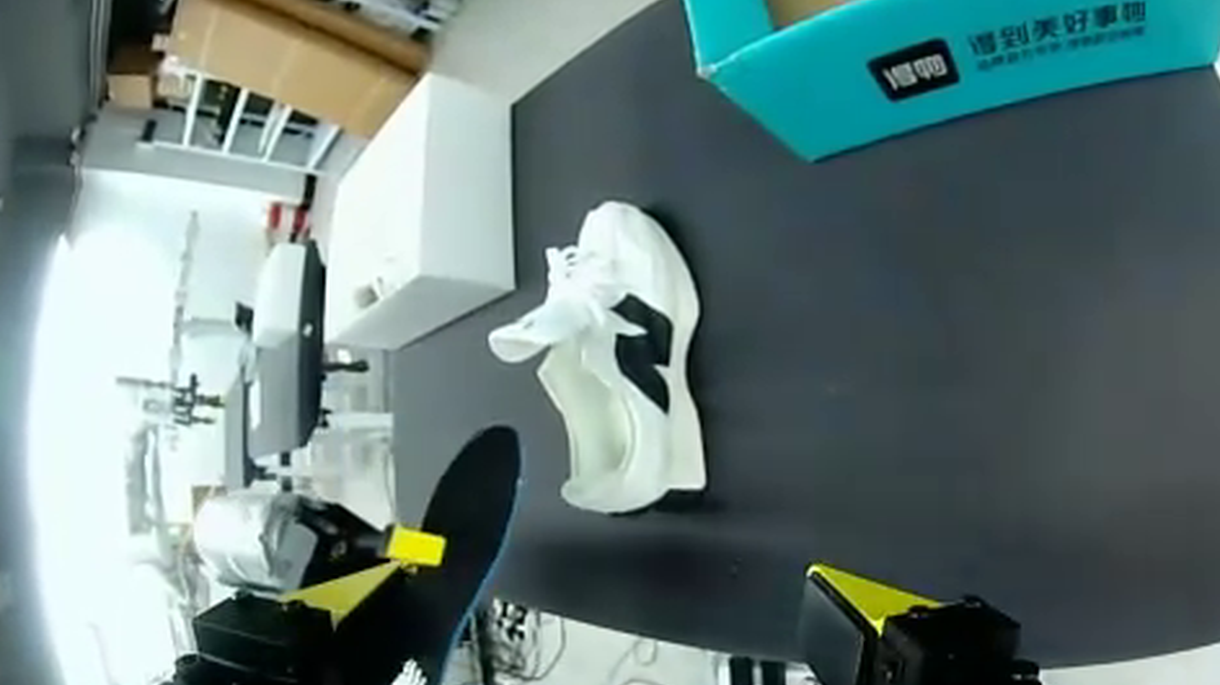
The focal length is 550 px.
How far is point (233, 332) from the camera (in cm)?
324.8
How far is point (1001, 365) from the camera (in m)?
0.305
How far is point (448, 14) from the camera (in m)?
2.839
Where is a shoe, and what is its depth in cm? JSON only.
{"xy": [616, 321], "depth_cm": 45.1}
